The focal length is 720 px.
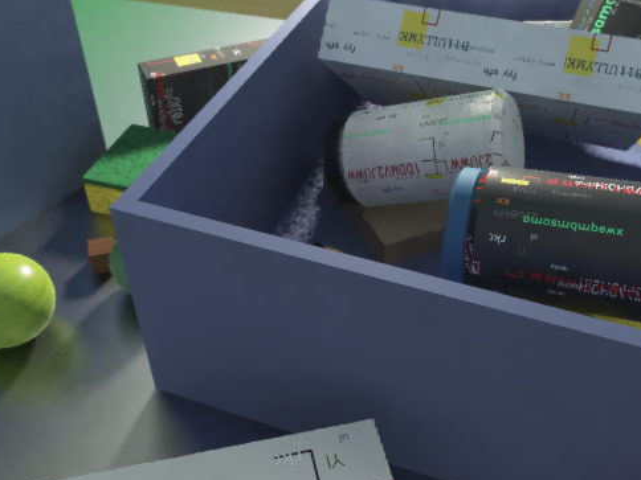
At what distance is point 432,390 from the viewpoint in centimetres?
41.4

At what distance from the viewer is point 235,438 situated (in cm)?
49.4

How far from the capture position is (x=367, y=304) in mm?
387

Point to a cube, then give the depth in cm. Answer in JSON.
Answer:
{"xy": [99, 254], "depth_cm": 60.2}

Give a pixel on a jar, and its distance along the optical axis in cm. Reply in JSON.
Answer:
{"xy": [564, 240], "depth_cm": 42.6}

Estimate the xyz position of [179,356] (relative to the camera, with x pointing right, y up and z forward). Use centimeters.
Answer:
(-9.5, -7.9, 48.7)

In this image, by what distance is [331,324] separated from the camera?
1.339 ft

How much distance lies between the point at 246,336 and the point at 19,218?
0.321m

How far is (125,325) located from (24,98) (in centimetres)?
21.4

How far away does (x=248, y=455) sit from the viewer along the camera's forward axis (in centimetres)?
39.7

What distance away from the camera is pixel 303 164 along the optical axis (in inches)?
27.25

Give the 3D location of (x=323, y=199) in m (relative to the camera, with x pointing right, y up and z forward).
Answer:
(0.003, 0.039, 0.687)

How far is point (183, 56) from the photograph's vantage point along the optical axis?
2.355 feet

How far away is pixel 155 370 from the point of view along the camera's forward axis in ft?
1.673
